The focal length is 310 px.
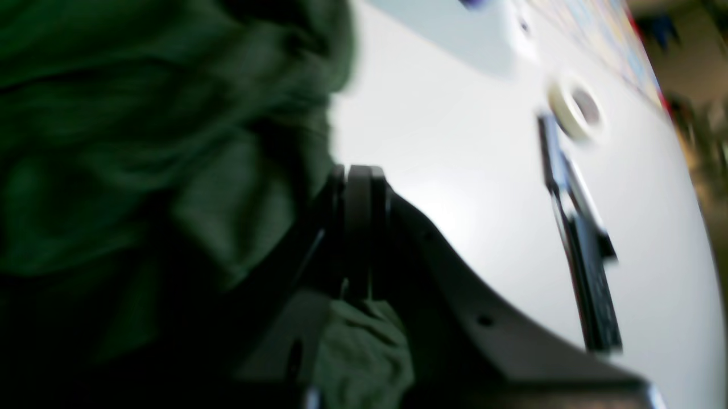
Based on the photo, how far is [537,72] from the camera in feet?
1.42

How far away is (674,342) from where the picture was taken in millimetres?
382

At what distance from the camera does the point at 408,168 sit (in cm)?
26.8

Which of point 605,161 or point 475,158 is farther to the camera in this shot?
point 605,161

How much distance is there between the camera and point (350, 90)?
0.845ft

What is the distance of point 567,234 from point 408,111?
0.22 m

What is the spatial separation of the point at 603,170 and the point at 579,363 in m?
0.49

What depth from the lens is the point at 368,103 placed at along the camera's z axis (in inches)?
10.50

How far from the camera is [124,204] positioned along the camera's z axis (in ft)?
0.51

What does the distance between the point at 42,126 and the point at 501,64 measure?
17.04 inches

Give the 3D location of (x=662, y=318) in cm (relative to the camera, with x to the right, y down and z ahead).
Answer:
(37.3, 14.3, 38.4)

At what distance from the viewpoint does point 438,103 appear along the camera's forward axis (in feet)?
1.02

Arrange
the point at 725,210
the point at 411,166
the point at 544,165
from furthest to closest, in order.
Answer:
1. the point at 725,210
2. the point at 544,165
3. the point at 411,166

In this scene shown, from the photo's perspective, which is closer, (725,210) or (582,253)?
(582,253)

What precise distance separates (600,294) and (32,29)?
0.47 m

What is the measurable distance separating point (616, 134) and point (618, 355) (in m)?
0.35

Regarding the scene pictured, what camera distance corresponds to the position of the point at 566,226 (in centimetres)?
34.1

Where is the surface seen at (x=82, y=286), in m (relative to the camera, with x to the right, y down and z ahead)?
(-0.130, 0.037, 0.141)

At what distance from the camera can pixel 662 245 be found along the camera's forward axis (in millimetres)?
453

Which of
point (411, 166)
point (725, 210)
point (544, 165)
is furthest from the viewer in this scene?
point (725, 210)

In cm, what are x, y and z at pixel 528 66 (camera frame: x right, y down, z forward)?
(22.4, -19.0, 42.5)

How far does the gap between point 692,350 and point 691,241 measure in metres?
0.22

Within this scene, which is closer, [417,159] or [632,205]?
[417,159]
